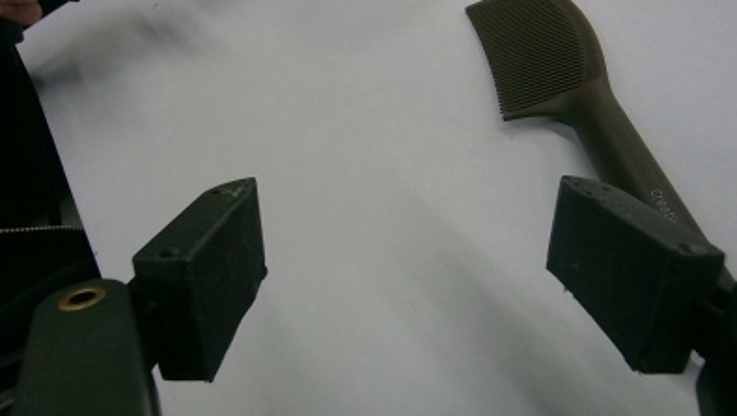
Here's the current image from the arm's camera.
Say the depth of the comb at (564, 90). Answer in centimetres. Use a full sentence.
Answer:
The comb at (564, 90) sits 17.7 centimetres from the camera.
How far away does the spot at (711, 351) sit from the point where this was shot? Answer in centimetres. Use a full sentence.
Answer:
The spot at (711, 351) is at a depth of 6.7 centimetres.
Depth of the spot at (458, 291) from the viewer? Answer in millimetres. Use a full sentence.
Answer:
The spot at (458, 291) has a depth from the camera of 150 millimetres.
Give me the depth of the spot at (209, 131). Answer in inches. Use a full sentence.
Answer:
The spot at (209, 131) lies at roughly 10.1 inches from the camera.
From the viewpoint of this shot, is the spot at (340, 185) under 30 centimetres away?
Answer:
yes
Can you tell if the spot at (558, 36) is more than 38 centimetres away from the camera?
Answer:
no
